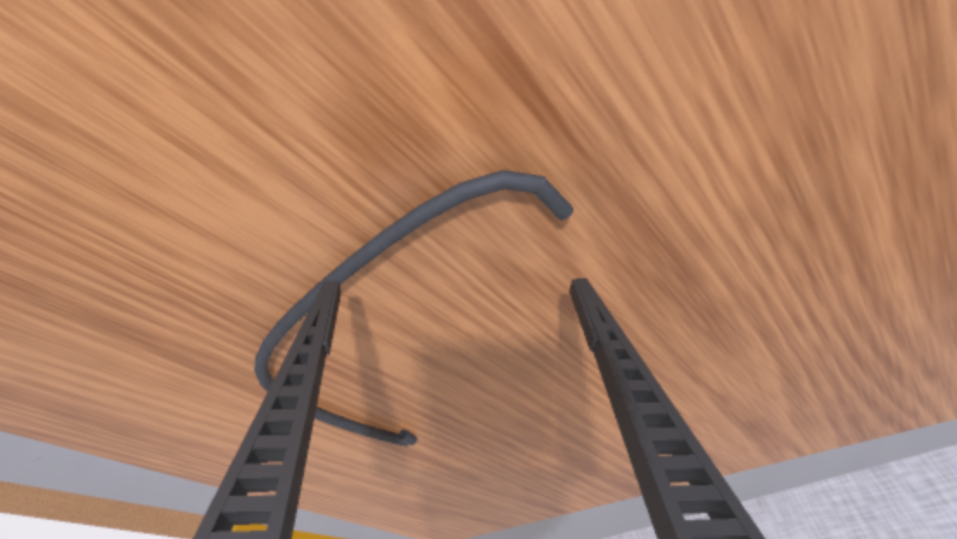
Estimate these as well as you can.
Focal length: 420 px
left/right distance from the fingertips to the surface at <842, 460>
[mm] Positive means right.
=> +259
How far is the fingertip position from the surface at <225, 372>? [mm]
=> 129
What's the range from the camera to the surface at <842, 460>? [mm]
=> 276
